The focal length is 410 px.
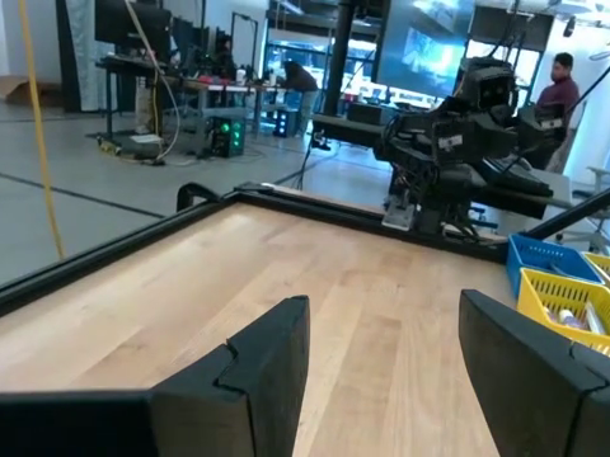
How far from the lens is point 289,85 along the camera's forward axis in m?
5.186

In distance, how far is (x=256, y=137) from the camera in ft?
19.055

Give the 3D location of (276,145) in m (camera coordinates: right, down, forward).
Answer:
(-0.371, -1.127, 5.665)

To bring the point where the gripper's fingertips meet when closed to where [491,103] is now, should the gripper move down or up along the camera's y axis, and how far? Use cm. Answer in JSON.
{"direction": "up", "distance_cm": 19.1}

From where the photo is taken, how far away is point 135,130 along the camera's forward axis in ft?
16.815

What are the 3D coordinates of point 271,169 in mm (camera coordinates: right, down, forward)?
(-379, -690, 4894)

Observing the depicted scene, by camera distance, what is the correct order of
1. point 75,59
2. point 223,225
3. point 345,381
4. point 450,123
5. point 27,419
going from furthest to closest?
point 75,59, point 223,225, point 450,123, point 345,381, point 27,419

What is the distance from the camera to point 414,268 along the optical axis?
0.619m

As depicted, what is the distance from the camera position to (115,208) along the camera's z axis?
309.7cm

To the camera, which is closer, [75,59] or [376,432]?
[376,432]

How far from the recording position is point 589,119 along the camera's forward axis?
4.286m

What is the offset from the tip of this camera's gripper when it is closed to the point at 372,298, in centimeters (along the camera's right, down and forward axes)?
(6.6, 6.9, 40.5)

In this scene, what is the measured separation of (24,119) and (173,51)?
2.257m

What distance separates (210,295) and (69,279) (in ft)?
0.476

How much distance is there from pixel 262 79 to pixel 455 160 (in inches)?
198.22

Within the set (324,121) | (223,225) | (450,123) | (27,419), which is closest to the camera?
(27,419)

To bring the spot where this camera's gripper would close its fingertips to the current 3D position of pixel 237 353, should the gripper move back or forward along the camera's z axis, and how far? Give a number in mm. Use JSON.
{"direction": "back", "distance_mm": 35}

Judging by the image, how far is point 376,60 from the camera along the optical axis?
1098 millimetres

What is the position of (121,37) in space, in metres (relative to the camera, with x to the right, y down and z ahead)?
(-1.856, -1.948, 4.379)

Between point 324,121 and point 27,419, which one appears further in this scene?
point 324,121

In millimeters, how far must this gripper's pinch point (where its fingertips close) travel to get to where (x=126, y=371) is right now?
302

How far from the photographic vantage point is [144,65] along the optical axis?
15.114 ft

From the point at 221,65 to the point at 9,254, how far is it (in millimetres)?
3499

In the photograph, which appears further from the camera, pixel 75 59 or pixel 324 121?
pixel 75 59

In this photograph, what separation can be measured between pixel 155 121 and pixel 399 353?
505.6 centimetres

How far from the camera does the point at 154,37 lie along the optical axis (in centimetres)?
451.6

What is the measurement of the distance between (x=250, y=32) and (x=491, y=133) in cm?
520.5
